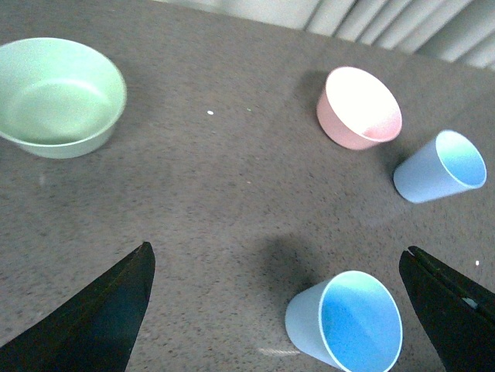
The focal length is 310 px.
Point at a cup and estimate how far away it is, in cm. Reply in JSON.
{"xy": [343, 322], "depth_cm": 28.7}
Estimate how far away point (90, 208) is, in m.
0.288
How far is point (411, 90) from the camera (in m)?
0.547
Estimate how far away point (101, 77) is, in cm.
32.0
